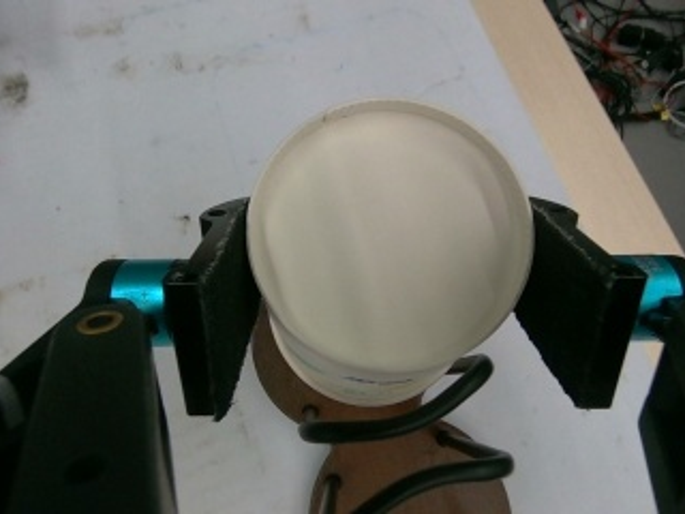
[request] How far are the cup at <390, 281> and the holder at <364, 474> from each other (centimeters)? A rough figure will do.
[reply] Estimated: 19 centimeters.
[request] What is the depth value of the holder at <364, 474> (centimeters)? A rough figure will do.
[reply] Roughly 25 centimeters from the viewpoint.
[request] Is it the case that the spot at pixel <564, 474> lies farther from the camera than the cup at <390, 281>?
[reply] yes
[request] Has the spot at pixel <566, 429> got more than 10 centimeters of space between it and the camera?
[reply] yes
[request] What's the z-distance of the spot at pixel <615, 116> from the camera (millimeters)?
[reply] 1093 millimeters, roughly.
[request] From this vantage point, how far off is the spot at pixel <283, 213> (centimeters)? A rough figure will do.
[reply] About 9 centimeters.
